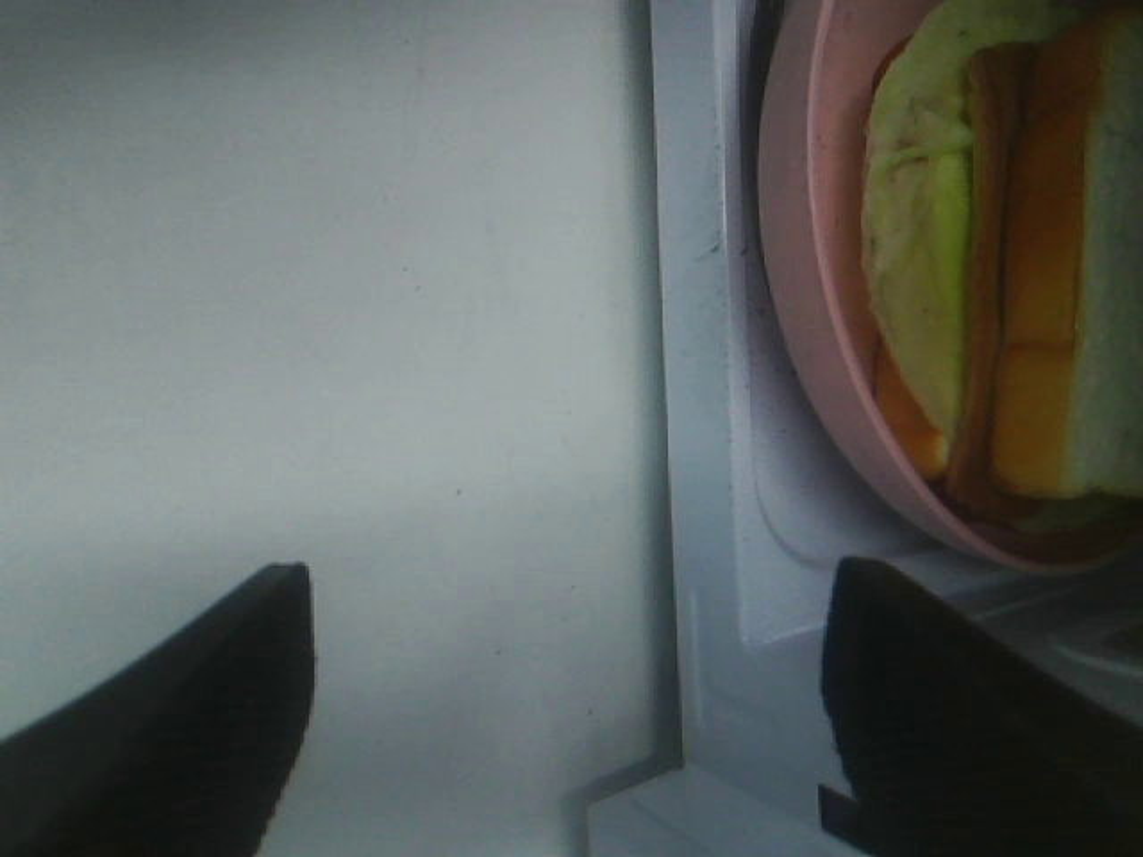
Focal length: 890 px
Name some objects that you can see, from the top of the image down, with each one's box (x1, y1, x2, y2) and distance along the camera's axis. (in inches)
- pink bowl: [759, 0, 1113, 573], 9.2 in
- gray plastic tray: [591, 0, 1143, 857], 9.8 in

